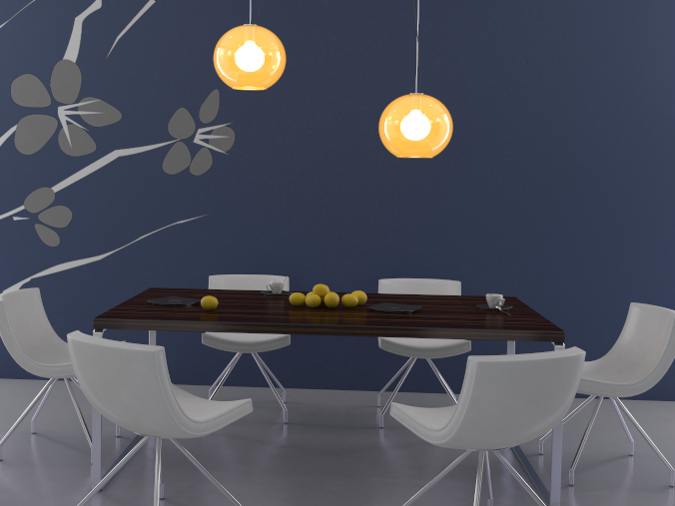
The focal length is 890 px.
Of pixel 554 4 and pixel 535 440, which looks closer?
pixel 535 440

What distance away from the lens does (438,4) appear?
5.78 m

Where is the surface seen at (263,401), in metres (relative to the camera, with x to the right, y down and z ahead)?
(-0.47, 0.94, 5.63)

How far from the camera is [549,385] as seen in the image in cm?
322

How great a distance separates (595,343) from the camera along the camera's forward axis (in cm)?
595

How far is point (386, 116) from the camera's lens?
425 cm

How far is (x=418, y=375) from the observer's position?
5.98m

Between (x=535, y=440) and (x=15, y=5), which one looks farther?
(x=15, y=5)

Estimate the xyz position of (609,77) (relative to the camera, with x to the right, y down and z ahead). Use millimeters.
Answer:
(1750, -1136, 5805)

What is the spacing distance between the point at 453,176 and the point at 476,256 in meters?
0.55

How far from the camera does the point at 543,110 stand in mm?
5828

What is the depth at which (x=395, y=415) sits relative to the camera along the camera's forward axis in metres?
3.58

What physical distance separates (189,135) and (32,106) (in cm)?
110

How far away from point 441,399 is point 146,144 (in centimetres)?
258

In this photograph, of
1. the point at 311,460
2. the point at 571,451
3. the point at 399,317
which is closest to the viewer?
the point at 399,317

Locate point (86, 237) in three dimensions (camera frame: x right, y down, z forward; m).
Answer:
(-1.71, -0.11, 5.93)

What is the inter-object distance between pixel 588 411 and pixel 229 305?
2554 millimetres

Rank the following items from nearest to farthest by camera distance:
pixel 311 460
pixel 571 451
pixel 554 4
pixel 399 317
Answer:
pixel 399 317 → pixel 311 460 → pixel 571 451 → pixel 554 4

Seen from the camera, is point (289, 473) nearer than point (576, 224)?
Yes

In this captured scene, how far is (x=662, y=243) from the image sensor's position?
19.3 ft

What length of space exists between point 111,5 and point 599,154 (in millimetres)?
3367

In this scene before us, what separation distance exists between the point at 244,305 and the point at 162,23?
241 cm

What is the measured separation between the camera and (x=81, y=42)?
19.1 ft
